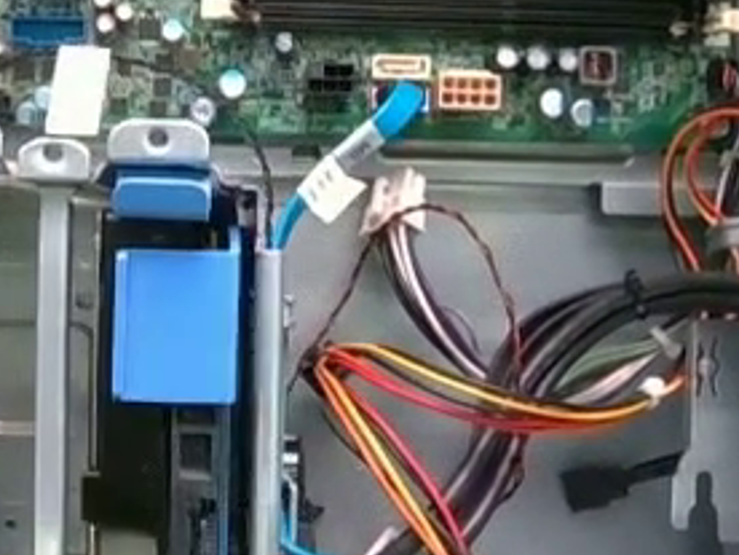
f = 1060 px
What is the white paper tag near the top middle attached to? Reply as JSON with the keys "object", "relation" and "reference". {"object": "white paper tag", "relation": "on", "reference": "blue cable"}
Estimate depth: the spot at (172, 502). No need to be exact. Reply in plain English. 7 inches.
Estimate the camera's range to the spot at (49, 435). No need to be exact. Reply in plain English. The spot at (49, 435) sits about 7 inches away.
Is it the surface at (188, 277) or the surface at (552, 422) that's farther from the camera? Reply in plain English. The surface at (552, 422) is more distant.
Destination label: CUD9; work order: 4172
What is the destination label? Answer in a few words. CUD9
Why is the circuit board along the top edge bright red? The circuit board along the top is green, not bright red.
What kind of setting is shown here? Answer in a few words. Inside an open computer case
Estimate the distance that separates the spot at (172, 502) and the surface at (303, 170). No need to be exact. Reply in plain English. Approximately 6 inches.
